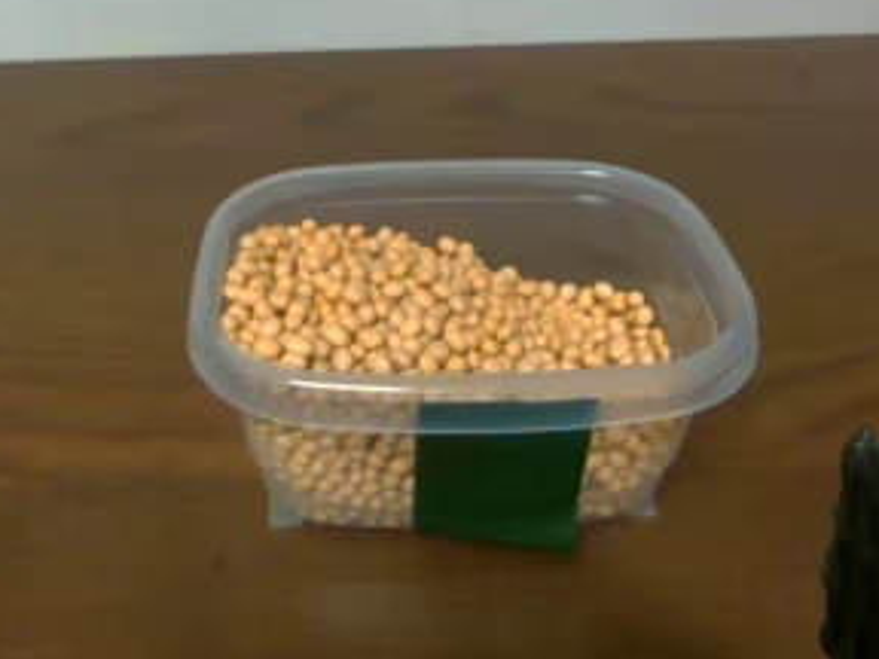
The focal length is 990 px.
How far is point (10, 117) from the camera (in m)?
0.552
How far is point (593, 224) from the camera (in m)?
0.335
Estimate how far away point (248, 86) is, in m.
0.575
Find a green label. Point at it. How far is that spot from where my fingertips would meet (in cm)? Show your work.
Where the fingertips would meet: pixel (315, 569), depth ≈ 9.5 cm
Green label: pixel (499, 471), depth ≈ 26.6 cm
Forward = object depth − fingertip depth = 26.6 − 9.5 = 17.1 cm
Right of the fingertips ≈ 4.9 cm
Down from the fingertips ≈ 3.7 cm
Total distance = √(forward² + right² + down²) = √(17.1² + 4.9² + 3.7²) = 18.2 cm
